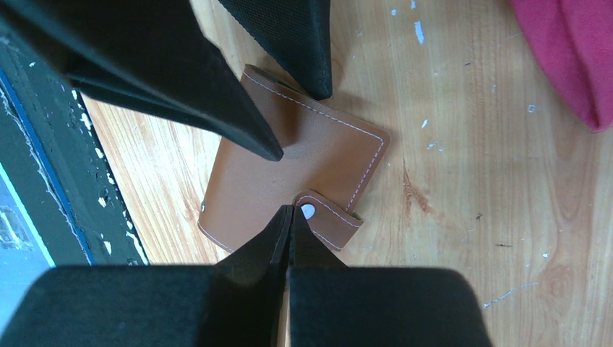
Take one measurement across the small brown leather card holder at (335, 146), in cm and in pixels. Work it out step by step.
Real size ≈ 7.7 cm
Edges: (218, 151), (359, 197)
Size in pixels = √((359 - 218)² + (197 - 151)²) = 148 px
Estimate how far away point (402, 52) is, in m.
0.132
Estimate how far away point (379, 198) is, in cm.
15.9
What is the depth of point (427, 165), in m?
0.145
